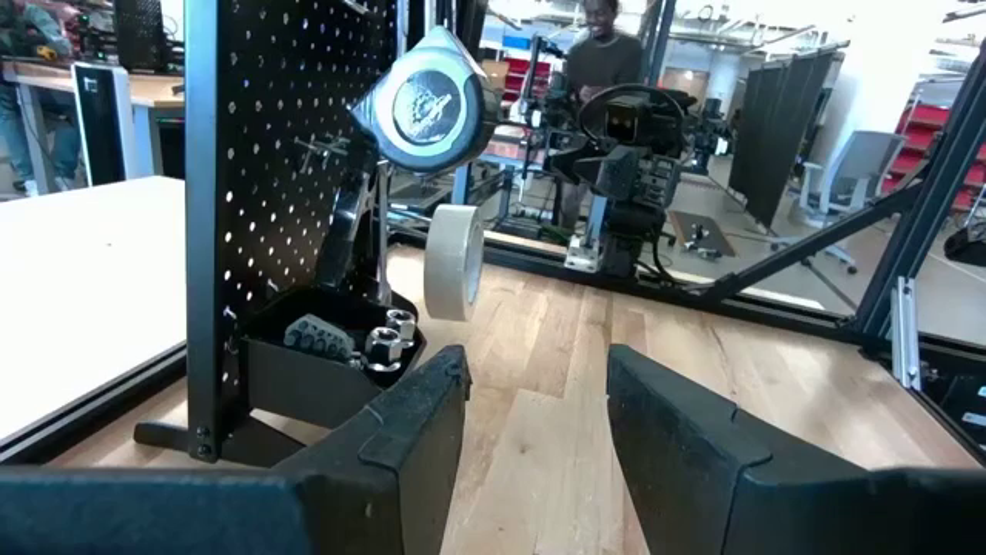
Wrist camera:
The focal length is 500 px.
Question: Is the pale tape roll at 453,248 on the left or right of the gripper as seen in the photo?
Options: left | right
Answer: left

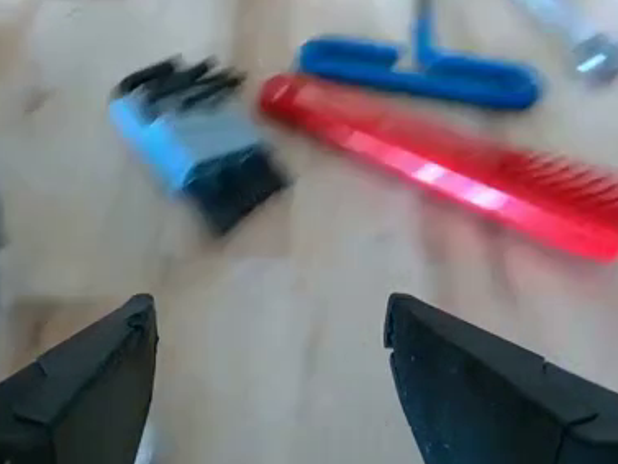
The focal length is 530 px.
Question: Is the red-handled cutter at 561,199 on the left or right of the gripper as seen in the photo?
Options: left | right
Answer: right

